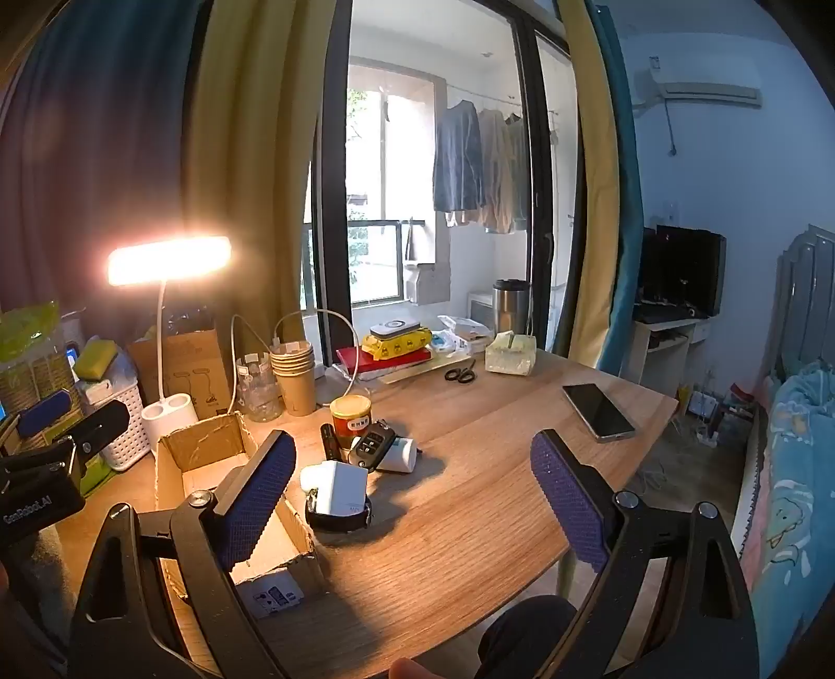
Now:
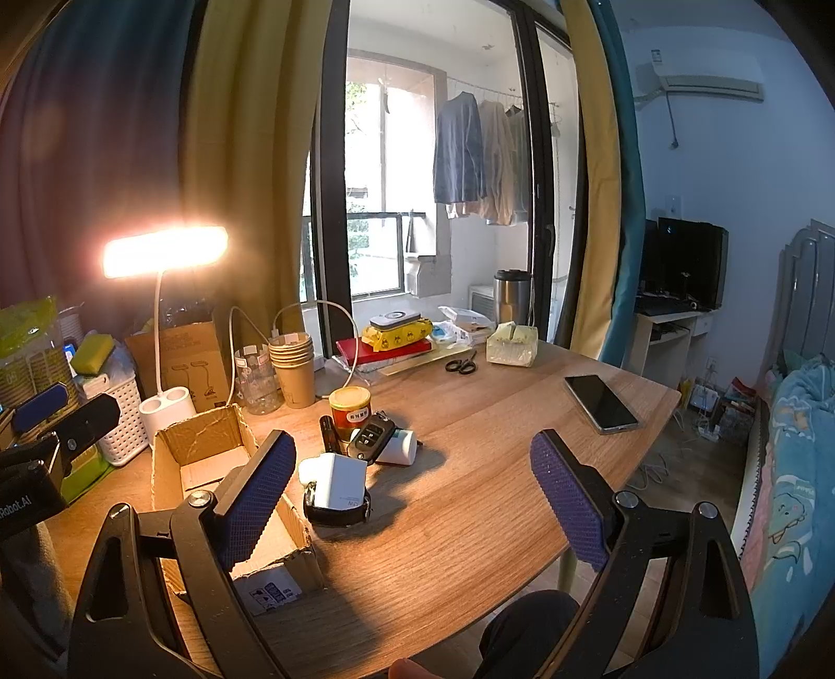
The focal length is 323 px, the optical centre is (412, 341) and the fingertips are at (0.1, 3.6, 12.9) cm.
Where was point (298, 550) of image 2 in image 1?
[301, 555]
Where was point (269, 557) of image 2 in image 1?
[272, 561]
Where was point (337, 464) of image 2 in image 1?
[338, 471]
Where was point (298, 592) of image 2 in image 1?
[300, 596]
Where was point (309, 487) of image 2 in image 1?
[311, 493]
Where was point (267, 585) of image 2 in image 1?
[271, 589]
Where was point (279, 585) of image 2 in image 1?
[282, 589]
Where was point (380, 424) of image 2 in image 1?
[381, 432]
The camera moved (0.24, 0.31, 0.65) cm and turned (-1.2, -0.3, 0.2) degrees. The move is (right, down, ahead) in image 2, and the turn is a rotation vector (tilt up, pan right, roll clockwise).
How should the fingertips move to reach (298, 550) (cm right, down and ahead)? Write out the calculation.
In image 1: (301, 555)
Lens distortion: too large to triangulate
Depth ≈ 18.5 cm
Right of the camera ≈ -8.1 cm
Down from the camera ≈ 14.9 cm
Offset = (right, down, depth) - fingertips = (-8.1, 14.9, 18.5) - (0.1, 3.6, 12.9) = (-8.2, 11.3, 5.6) cm
Between the fingers? no
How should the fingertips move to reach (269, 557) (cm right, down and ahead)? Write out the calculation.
In image 1: (272, 561)
Lens distortion: too large to triangulate
Depth ≈ 23.5 cm
Right of the camera ≈ -13.7 cm
Down from the camera ≈ 20.6 cm
Offset = (right, down, depth) - fingertips = (-13.7, 20.6, 23.5) - (0.1, 3.6, 12.9) = (-13.8, 17.0, 10.6) cm
Between the fingers? no
